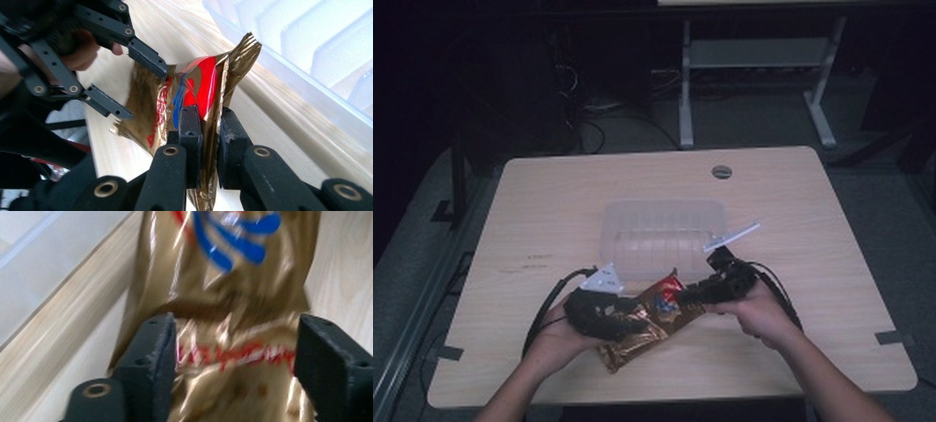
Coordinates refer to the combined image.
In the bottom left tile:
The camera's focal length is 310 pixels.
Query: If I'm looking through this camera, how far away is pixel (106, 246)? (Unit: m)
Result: It's 0.190 metres away.
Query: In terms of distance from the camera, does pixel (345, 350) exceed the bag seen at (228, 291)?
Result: no
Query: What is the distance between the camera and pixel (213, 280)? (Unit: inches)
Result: Its depth is about 5.4 inches.
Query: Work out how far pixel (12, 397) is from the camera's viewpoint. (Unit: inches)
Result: Estimated at 5.7 inches.
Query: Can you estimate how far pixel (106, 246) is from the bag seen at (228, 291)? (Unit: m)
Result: Estimated: 0.091 metres.
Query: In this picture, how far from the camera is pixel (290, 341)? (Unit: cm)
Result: It's 12.8 centimetres away.
